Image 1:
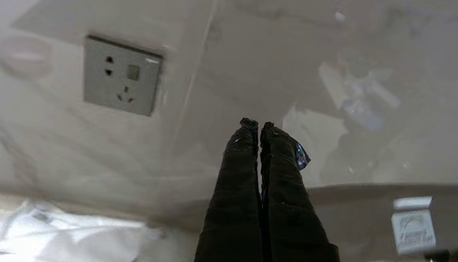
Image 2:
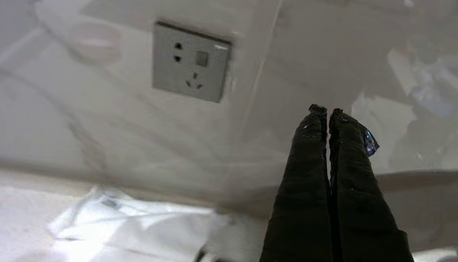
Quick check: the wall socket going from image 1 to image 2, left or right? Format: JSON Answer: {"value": "right"}
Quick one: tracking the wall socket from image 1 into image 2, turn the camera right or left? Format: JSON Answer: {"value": "right"}
